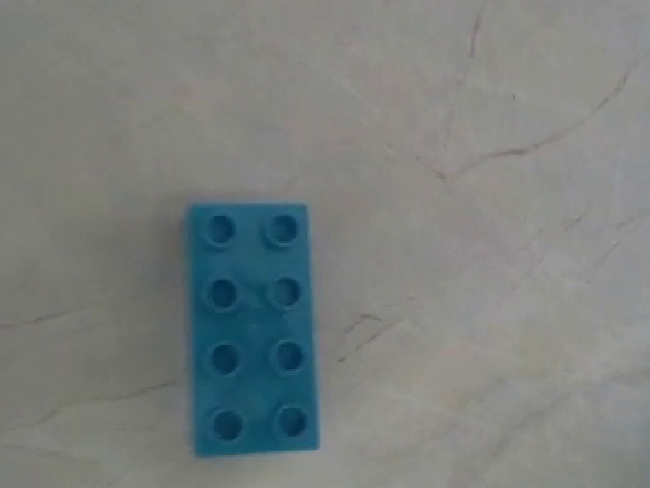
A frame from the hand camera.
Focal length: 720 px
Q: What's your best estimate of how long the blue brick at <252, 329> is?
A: 63 millimetres.
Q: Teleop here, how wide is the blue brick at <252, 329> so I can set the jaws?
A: 32 millimetres.
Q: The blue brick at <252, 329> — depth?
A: 179 millimetres.
